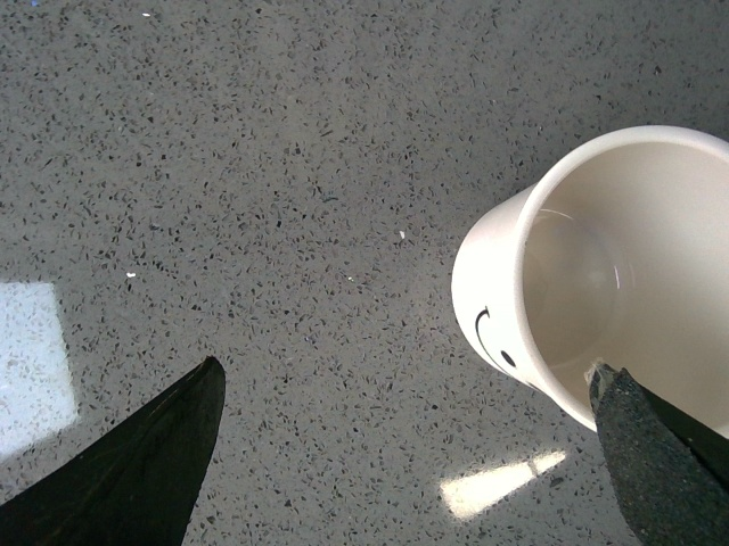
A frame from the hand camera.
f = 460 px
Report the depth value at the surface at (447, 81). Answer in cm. 21.5 centimetres
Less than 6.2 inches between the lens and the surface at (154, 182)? Nope
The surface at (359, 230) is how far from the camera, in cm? 20.8 centimetres
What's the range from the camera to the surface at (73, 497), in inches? 2.4 inches
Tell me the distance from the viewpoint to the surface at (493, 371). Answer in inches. 8.3 inches
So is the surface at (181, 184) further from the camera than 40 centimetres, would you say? Nope
